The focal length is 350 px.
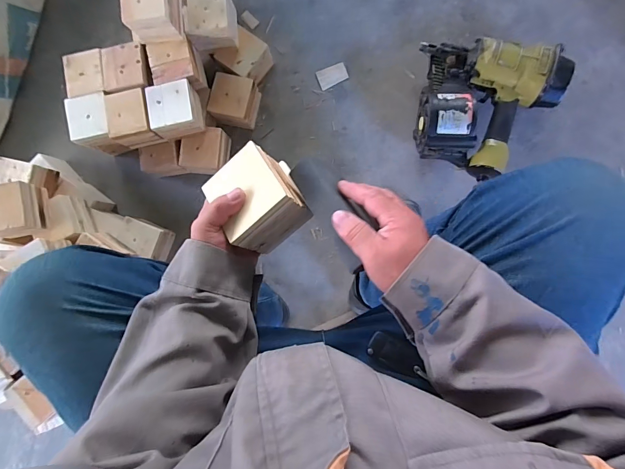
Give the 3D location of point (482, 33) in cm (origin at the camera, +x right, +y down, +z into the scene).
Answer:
(40.9, -48.4, 82.9)

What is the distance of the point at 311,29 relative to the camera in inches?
33.81

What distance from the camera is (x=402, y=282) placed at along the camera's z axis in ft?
1.06

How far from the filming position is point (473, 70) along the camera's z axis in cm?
74.5

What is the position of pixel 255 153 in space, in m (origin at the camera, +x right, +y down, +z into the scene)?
(-0.066, -0.092, 0.394)

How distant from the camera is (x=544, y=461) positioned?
18.7 centimetres

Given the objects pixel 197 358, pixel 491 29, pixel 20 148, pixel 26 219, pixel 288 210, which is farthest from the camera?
pixel 20 148

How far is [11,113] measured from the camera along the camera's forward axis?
3.176ft

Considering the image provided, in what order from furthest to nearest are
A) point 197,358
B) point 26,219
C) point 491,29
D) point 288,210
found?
1. point 491,29
2. point 26,219
3. point 288,210
4. point 197,358

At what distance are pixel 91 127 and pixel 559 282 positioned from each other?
88.8 cm

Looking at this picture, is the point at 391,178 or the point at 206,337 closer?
the point at 206,337

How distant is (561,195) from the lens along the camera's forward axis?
1.195 ft

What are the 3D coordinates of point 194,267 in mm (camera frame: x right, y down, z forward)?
(-128, 36, 375)

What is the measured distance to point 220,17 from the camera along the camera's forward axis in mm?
728

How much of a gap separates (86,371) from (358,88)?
0.79 metres

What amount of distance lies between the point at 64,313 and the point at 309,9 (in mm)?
854

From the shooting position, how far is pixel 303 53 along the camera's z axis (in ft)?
2.82

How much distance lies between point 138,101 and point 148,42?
127mm

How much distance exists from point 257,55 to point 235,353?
26.85 inches

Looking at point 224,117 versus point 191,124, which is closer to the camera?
point 191,124

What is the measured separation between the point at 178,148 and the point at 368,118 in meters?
0.46

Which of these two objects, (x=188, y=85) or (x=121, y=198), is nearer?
(x=188, y=85)

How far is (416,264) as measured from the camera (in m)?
0.32
